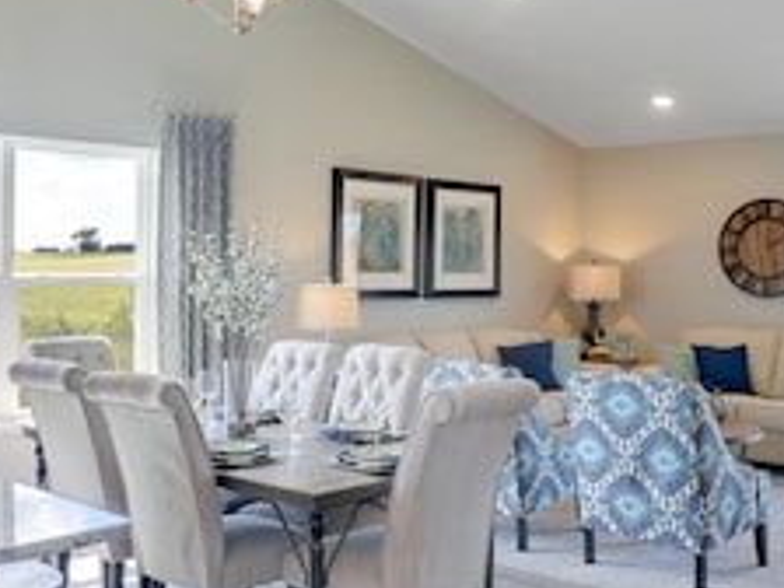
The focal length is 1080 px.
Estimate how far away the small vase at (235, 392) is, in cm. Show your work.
Edges: (234, 357), (236, 436)
Physical span ~ 29.2 cm
Span in pixels = sqrt((236 - 234)**2 + (436 - 357)**2) = 79 px
Depth = focal length * physical span / span in pixels = 1080 * 29.2 / 79 = 399.2 cm
